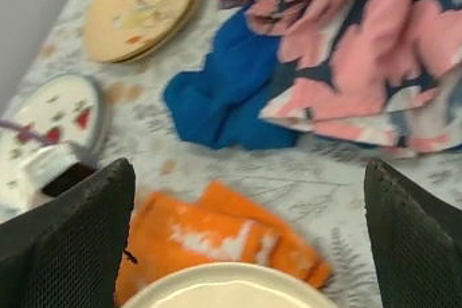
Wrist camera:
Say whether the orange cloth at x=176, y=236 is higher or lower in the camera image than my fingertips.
lower
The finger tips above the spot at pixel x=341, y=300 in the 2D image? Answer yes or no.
yes
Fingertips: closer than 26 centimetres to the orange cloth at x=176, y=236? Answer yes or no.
no
